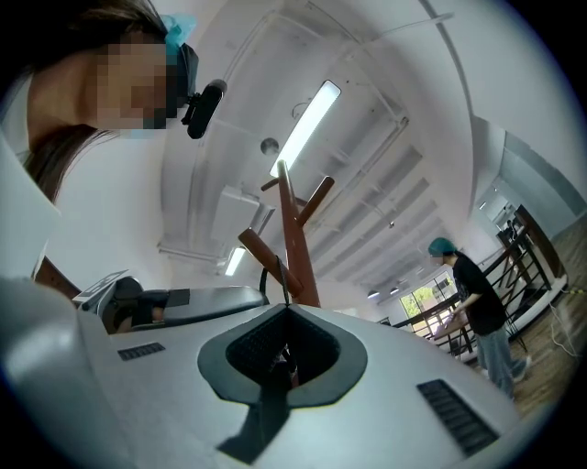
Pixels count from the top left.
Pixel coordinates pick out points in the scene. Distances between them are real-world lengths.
Q: distance between the spot at pixel x=304, y=301 and the spot at pixel x=288, y=150? Answer in a sentence.
Answer: The estimated distance from the spot at pixel x=288, y=150 to the spot at pixel x=304, y=301 is 5.0 ft.
What's the z-distance of the spot at pixel x=321, y=218 from the camera? Answer in a sentence.
Answer: The camera depth at the spot at pixel x=321, y=218 is 8.8 ft.
What is the distance between the camera and the spot at pixel x=193, y=280? Answer in a sentence.
Answer: The spot at pixel x=193, y=280 is at a depth of 9.5 ft.
Looking at this photo, what's the depth of the spot at pixel x=288, y=150? Answer in a sentence.
Answer: From where the picture was taken, the spot at pixel x=288, y=150 is about 4.3 ft away.
how far apart the spot at pixel x=193, y=280 and the spot at pixel x=402, y=169
Answer in a sentence.
Answer: The estimated distance from the spot at pixel x=402, y=169 to the spot at pixel x=193, y=280 is 17.4 ft.
the depth at the spot at pixel x=354, y=268? Answer in a sentence.
Answer: The camera depth at the spot at pixel x=354, y=268 is 14.8 ft.
Tell me the distance from the viewpoint to the spot at pixel x=255, y=190. Answer in a sentence.
Answer: From where the picture was taken, the spot at pixel x=255, y=190 is about 6.6 ft away.
